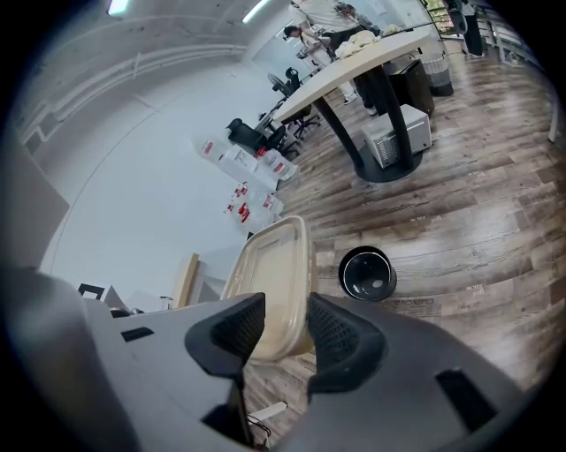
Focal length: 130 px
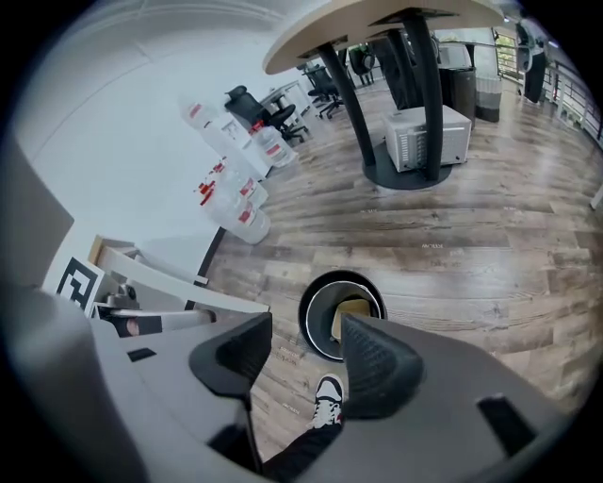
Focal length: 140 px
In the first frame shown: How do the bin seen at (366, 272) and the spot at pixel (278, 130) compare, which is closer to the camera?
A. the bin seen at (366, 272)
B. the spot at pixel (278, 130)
A.

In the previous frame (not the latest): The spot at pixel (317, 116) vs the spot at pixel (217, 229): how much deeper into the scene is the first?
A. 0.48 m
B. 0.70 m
B.

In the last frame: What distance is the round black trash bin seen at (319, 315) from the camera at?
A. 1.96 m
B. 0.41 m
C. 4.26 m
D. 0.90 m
B.

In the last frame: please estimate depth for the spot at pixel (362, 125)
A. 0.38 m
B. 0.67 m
B.

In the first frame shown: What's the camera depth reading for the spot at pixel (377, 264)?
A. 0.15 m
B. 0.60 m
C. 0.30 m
B.

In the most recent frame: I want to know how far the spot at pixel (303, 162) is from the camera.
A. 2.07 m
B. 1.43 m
B.

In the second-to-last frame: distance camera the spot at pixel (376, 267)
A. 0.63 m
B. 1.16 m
A.

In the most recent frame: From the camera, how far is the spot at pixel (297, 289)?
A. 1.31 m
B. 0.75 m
B.

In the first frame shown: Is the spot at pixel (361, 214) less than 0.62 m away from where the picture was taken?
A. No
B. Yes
A.

